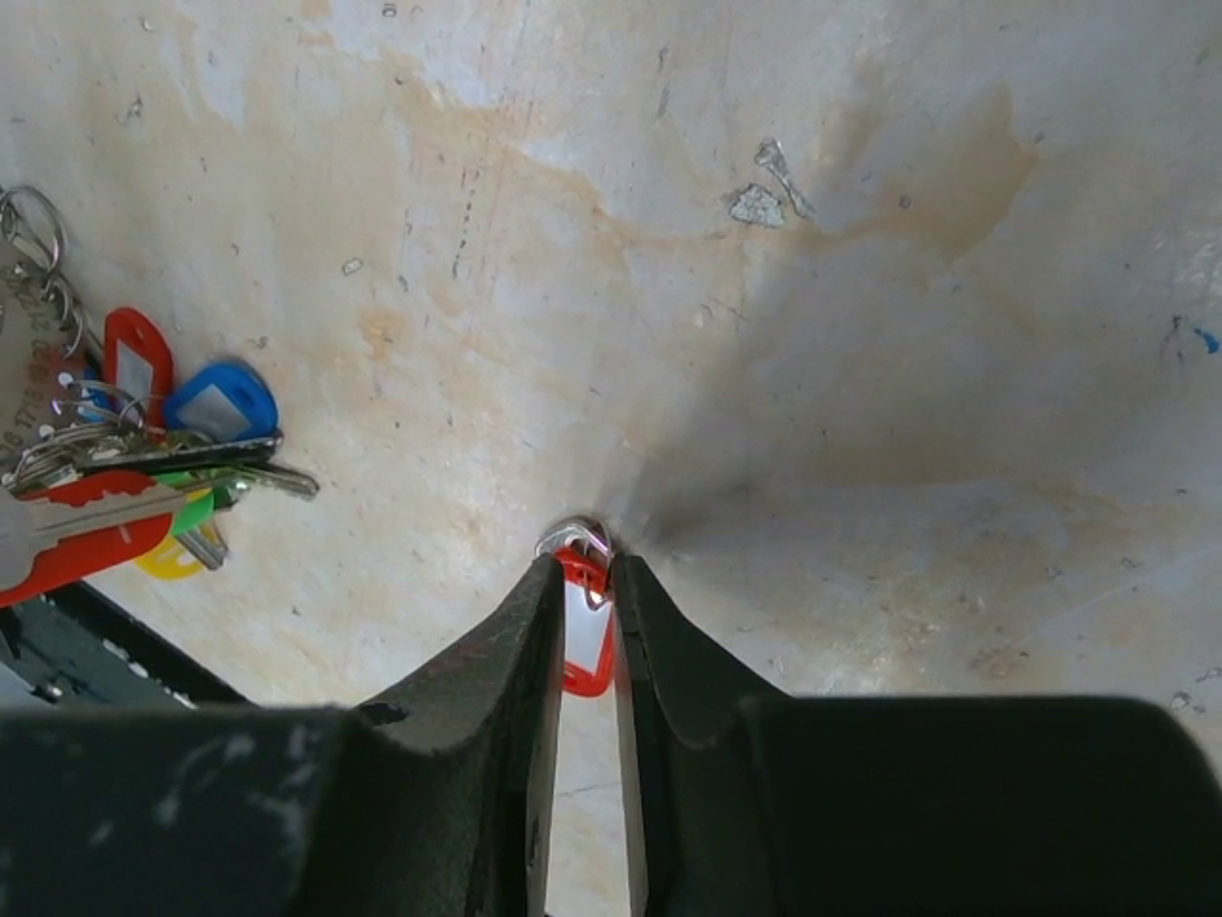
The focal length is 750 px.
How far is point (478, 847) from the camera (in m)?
0.06
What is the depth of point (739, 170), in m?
0.11
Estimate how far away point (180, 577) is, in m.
0.27
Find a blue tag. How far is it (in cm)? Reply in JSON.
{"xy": [226, 402], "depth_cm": 19.3}
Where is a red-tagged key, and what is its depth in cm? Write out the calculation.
Pixel: (65, 533)
Edge pixels: (79, 481), (96, 571)
Apparent size = √((96 - 79)² + (571 - 481)²) = 92 px
Real size ≈ 2.3 cm
Depth = focal length × real size / apparent size = 750 × 2.3 / 92 = 18.7 cm
